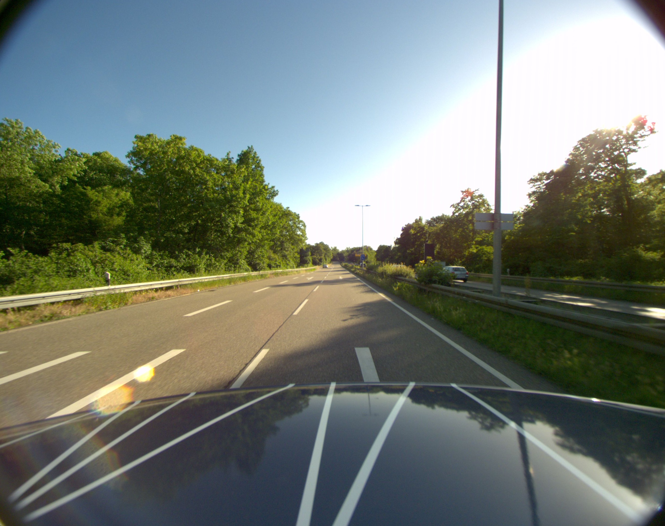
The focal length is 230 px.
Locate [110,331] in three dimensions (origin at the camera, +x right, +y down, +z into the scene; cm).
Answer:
(-592, 174, 619)

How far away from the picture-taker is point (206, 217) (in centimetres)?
2396

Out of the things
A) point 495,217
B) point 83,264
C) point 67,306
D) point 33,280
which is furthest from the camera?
point 83,264

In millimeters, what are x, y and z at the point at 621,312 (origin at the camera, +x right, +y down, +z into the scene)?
(10261, 1686, 8343)

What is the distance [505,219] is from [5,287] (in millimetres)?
17159

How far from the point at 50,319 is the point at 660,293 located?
22.2m

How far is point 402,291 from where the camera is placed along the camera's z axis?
11091 millimetres

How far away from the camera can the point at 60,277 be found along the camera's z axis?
955 cm

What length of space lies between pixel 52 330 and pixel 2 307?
113 centimetres

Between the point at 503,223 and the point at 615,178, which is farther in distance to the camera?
the point at 615,178

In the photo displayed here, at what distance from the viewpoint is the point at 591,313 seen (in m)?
8.10

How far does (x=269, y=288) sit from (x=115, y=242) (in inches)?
420

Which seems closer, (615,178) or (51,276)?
(51,276)

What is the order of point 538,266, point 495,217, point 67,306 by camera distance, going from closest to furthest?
point 495,217 < point 67,306 < point 538,266

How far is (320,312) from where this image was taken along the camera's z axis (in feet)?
26.4

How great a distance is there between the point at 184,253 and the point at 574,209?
3660 centimetres

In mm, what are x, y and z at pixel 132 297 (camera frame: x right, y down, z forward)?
(-8066, 1258, 9340)

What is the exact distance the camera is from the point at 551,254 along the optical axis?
22.3 metres

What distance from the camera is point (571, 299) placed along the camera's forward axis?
11.8 meters

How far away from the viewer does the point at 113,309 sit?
28.0ft

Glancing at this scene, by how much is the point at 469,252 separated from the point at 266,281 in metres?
32.4

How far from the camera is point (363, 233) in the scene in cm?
3529

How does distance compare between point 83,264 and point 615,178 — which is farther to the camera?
point 615,178
